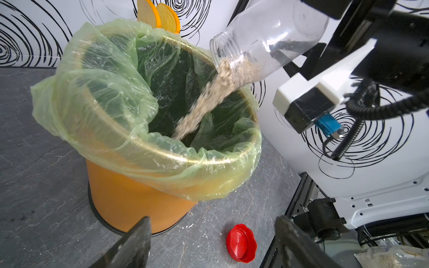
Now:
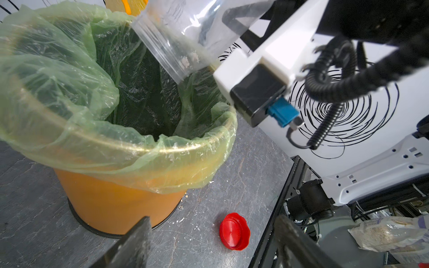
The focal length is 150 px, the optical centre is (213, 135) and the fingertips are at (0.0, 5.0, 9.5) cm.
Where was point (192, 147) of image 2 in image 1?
[227, 161]
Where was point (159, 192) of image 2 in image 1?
[189, 199]
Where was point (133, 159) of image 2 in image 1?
[180, 168]
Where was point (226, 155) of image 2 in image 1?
[252, 171]
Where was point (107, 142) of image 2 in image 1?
[160, 152]
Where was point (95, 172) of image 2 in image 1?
[143, 176]
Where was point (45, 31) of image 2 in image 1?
[104, 46]
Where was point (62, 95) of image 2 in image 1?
[126, 108]
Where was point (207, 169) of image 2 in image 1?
[233, 181]
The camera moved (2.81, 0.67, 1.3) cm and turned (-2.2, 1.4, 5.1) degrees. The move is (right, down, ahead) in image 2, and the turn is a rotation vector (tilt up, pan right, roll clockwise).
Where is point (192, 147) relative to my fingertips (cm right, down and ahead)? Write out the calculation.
Same point in image 1: (227, 161)
Lens distortion: small
With the camera's turn undone = (227, 161) rotated by (2.2, -1.4, -5.1) degrees = (225, 154)
Parallax in x = 225 - 192 = 33 px
Pixels from centre = 225 - 213 = 12 px
Depth = (focal length × move right - pixels from centre × move ahead) / parallax = (150 × 2.81 - 12 × 1.3) / 33 = (421.5 - 15.6) / 33 = 405.9 / 33 = 12.3 cm
Right of the camera = (x - centre x) × depth / focal length = (192 - 213) × 12.3 / 150 = -1.7 cm
Down from the camera = (y - centre y) × depth / focal length = (147 - 135) × 12.3 / 150 = 1.0 cm
From the fingertips = (right, down, depth) - fingertips = (-1.7, 1.0, 12.3) - (0.0, 5.0, 9.5) = (-1.7, -4.0, 2.8) cm
Is that point where the fingertips would close? no
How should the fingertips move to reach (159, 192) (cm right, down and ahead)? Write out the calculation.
Same point in image 1: (189, 199)
Lens distortion: small
With the camera's turn undone = (189, 199) rotated by (2.2, -1.4, -5.1) degrees = (191, 195)
Parallax in x = 191 - 159 = 32 px
Pixels from centre = 191 - 213 = -22 px
Depth = (focal length × move right - pixels from centre × move ahead) / parallax = (150 × 2.81 - (-22) × 1.3) / 32 = (421.5 - (-28.6)) / 32 = 450.1 / 32 = 14.1 cm
Right of the camera ≈ -5.1 cm
Down from the camera ≈ 5.0 cm
From the fingertips = (right, down, depth) - fingertips = (-5.1, 5.0, 14.1) - (0.0, 5.0, 9.5) = (-5.1, 0.0, 4.6) cm
Is that point where the fingertips would close? no
